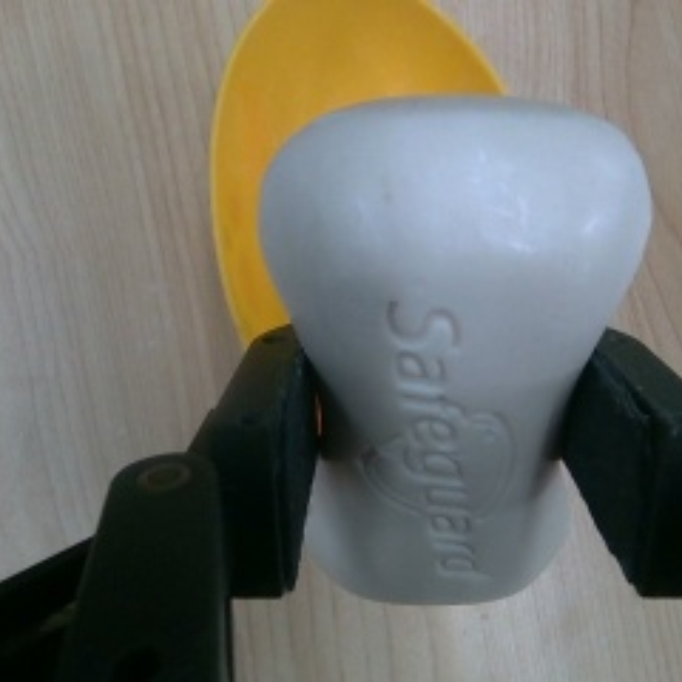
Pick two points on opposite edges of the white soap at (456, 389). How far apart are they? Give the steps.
Physical size ≈ 7.2 cm
Endpoints: (456, 98), (456, 601)
Apparent size = 601 - 98 = 503 px
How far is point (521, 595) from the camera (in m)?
0.20
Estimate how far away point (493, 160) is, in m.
0.07
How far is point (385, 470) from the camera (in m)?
0.09
